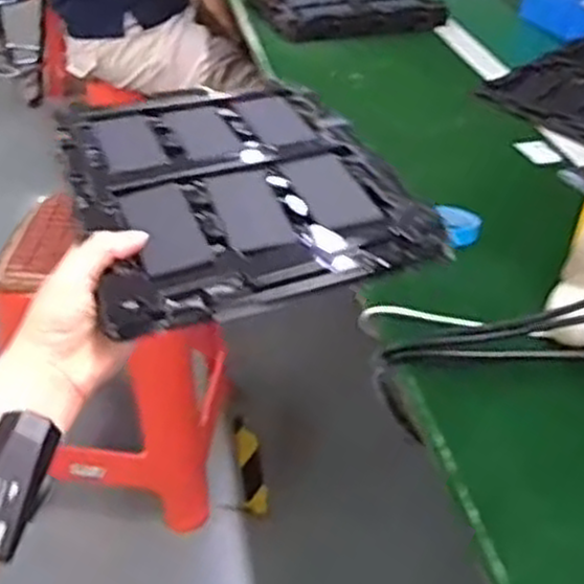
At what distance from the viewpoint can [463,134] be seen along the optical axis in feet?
3.360

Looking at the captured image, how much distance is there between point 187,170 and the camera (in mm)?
589

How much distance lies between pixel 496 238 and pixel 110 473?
838 mm

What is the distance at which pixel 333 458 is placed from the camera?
1401 mm

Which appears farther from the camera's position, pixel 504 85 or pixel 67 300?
pixel 504 85

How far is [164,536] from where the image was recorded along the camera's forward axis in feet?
4.631

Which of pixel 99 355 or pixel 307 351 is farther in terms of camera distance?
pixel 307 351

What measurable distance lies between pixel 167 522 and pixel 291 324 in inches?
19.56

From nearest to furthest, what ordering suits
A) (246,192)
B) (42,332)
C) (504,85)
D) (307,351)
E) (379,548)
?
(42,332), (246,192), (504,85), (379,548), (307,351)

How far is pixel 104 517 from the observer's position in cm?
140.1

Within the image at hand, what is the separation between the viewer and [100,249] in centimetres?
49.6

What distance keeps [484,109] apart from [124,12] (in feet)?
3.519

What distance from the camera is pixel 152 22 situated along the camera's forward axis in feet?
6.231

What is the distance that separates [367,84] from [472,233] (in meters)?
0.427

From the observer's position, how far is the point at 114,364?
498 mm

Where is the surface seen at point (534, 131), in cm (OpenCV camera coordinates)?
(30.7, -20.5, 105.2)

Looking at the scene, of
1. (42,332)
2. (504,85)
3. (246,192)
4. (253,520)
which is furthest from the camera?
(253,520)

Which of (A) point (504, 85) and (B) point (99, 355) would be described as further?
(A) point (504, 85)

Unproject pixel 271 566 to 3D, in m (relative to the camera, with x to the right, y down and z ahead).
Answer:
(-0.036, 0.465, 1.409)

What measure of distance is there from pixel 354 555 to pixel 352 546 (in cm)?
1.5

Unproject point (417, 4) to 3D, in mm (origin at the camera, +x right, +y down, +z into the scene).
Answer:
(217, -499, 1414)

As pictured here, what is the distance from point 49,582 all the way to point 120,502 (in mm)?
170

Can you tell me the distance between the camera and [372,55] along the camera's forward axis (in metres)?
1.258
